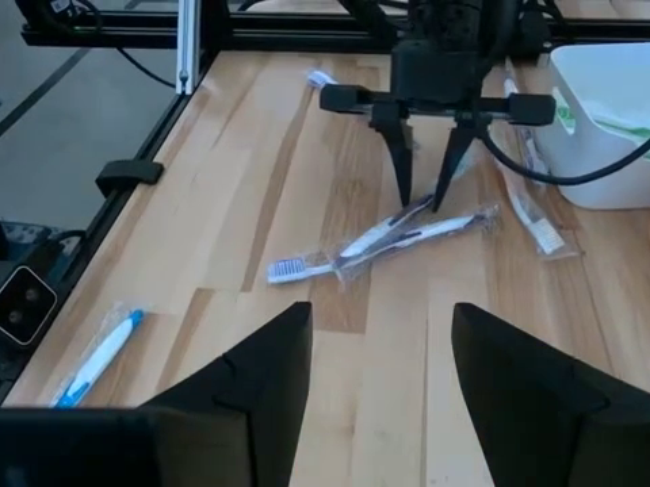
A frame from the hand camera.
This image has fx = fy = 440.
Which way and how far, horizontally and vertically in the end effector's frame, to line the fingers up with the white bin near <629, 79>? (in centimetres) right: 25.8 centimetres, then up: 5.8 centimetres
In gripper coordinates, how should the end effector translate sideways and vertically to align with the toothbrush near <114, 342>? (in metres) left: 0.168 metres, then down: 0.114 metres
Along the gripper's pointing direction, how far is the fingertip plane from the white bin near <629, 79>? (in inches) 13.5 inches
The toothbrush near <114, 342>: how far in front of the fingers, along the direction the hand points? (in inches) 6.4 inches
